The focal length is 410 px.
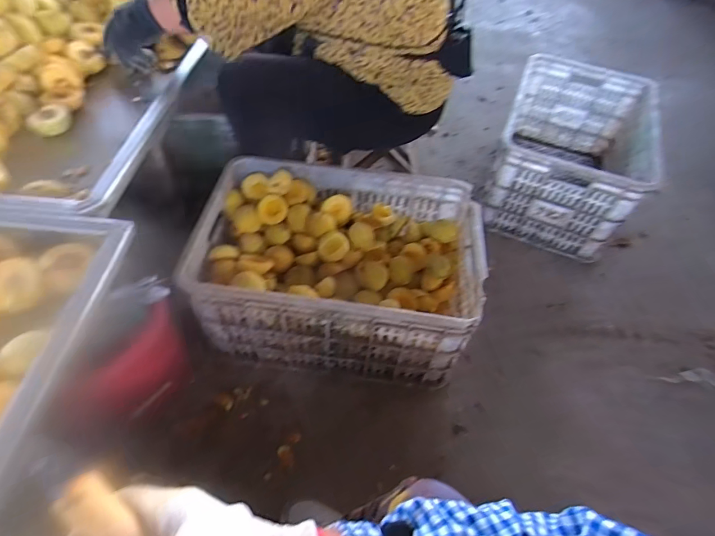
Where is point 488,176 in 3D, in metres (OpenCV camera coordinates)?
(0.354, -0.248, 1.114)

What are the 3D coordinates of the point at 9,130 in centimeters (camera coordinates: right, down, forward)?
(-56.1, -22.2, 66.5)

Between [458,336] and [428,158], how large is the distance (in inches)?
33.95

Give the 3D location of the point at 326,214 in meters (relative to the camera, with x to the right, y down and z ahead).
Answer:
(-0.063, -0.108, 0.839)

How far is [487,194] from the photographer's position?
1.15 metres

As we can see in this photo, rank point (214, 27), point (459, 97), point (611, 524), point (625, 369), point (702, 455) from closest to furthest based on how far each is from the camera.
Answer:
point (611, 524)
point (214, 27)
point (702, 455)
point (625, 369)
point (459, 97)

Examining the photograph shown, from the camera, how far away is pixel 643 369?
994 millimetres

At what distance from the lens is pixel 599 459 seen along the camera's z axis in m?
0.90

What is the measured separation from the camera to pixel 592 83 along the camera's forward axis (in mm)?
1198

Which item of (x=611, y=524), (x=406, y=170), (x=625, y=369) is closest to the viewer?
(x=611, y=524)

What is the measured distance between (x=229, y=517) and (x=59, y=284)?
364 millimetres

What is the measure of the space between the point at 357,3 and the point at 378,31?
6.4cm

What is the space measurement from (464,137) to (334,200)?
82.4cm

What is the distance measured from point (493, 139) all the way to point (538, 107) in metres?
0.18

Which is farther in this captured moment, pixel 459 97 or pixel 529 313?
pixel 459 97

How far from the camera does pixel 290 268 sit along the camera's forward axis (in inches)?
32.83

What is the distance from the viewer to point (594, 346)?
1.00 metres

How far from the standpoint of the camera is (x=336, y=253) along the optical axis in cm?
82.2

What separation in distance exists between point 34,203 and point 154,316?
0.757 feet

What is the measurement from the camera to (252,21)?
695 mm

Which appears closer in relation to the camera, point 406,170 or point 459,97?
point 406,170

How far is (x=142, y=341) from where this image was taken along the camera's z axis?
0.65 meters

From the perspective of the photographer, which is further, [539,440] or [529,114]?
[529,114]
